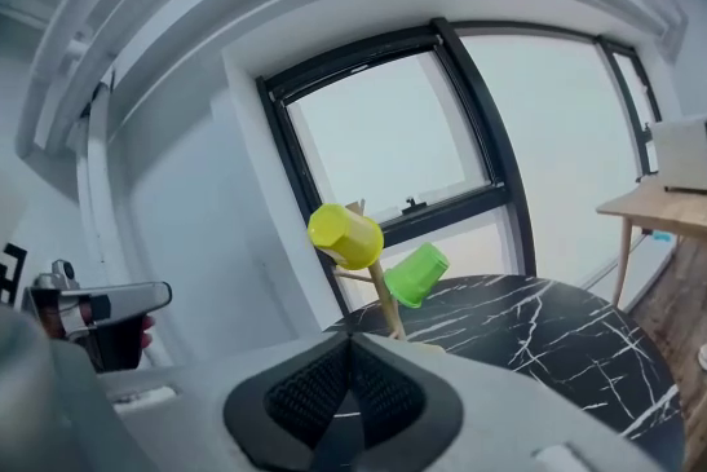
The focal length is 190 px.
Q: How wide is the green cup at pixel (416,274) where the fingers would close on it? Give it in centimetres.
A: 5.9 centimetres
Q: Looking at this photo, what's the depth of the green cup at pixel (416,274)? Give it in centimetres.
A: 25.1 centimetres
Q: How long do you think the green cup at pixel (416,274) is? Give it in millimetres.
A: 90 millimetres
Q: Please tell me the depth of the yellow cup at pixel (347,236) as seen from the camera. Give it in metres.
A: 0.186 metres
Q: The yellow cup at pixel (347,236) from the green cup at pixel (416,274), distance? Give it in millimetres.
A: 124 millimetres
